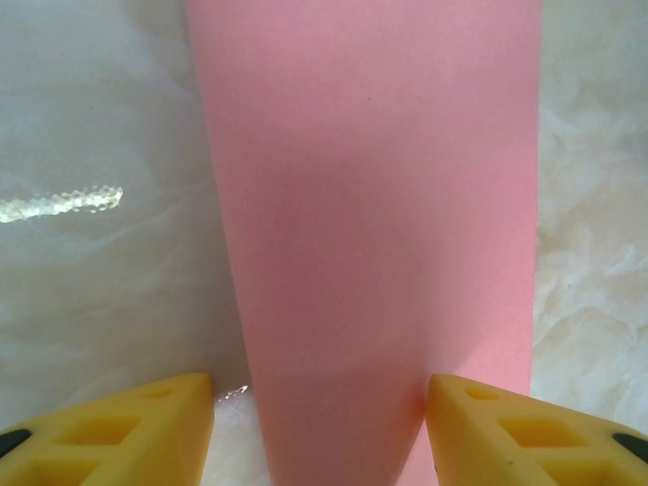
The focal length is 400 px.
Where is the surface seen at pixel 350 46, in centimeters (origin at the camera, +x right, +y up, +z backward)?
(0.7, 4.2, -8.2)

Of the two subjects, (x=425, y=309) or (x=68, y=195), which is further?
(x=425, y=309)

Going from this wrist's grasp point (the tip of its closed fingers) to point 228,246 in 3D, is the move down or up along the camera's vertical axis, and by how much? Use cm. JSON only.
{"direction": "up", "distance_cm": 3.4}

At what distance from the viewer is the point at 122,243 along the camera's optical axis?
8.1 cm

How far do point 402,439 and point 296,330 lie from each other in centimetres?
4.8

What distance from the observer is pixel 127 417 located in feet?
0.230

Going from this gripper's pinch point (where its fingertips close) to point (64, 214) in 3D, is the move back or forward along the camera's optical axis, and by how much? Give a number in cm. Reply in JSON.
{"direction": "back", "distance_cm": 1.7}

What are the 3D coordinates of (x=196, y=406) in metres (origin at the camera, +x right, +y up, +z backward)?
(-0.025, -0.033, -0.082)

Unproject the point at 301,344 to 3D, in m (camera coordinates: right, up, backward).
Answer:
(-0.004, -0.023, -0.095)

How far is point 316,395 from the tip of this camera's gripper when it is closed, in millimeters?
7

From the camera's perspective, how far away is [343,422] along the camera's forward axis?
0.104m

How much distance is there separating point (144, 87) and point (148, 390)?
59 mm

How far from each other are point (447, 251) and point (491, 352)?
0.121 feet

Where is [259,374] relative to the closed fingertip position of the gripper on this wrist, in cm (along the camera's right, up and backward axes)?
(-1.5, 0.4, -0.2)

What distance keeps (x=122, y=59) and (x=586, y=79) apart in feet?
0.376

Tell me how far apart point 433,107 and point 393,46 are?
1.6 centimetres

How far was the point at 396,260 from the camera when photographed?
0.096 m

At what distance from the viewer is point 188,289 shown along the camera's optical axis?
0.087 meters

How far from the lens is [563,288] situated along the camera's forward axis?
0.399 ft

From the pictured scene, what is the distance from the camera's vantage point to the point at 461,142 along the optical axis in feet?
0.313

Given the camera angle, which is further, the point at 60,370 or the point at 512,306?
the point at 512,306

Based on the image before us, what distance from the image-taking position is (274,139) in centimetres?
8.2

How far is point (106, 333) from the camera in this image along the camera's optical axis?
0.276ft

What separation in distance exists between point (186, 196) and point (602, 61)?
0.114 m
